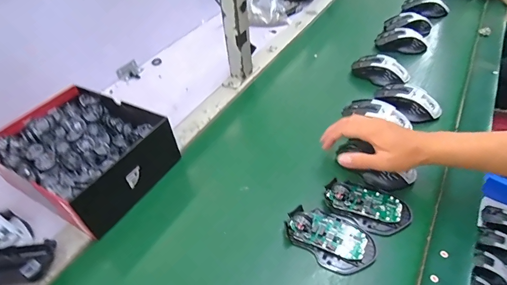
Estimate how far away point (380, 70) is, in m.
0.672
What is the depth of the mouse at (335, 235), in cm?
42.8
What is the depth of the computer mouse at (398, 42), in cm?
77.6
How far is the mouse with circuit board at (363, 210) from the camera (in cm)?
46.2
